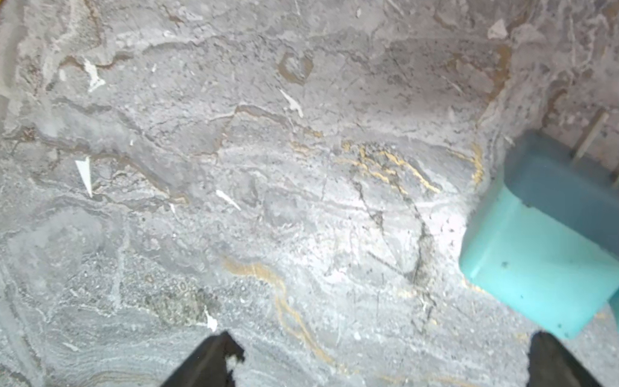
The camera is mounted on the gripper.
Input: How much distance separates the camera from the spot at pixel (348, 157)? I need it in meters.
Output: 0.159
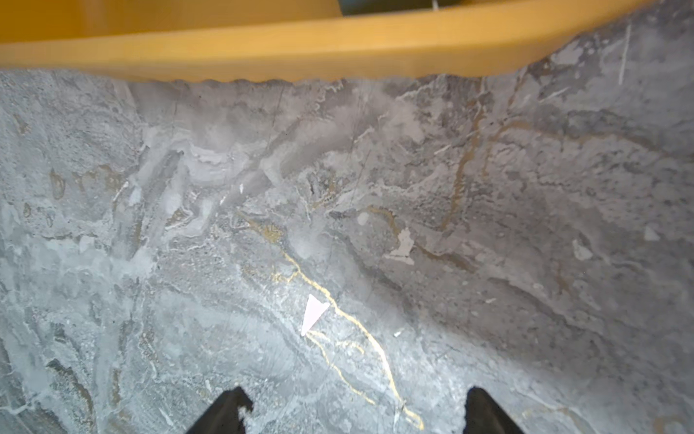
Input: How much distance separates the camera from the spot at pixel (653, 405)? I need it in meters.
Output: 0.102
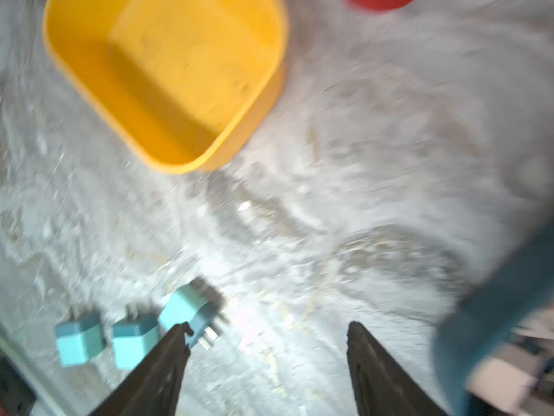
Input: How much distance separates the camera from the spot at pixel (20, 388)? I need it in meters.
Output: 0.299
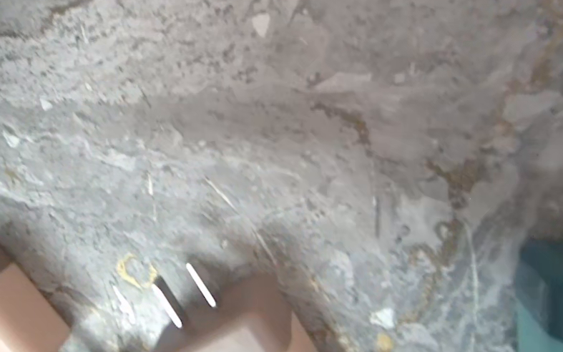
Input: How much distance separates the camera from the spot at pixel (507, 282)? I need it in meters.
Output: 0.152
